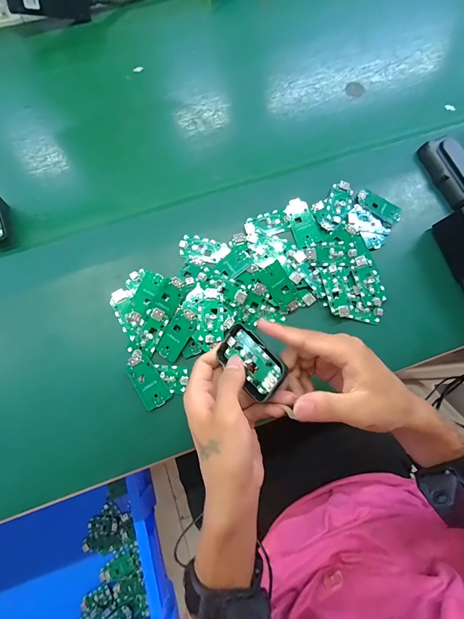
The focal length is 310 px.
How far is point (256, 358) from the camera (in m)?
0.276
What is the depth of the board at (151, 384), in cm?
36.0
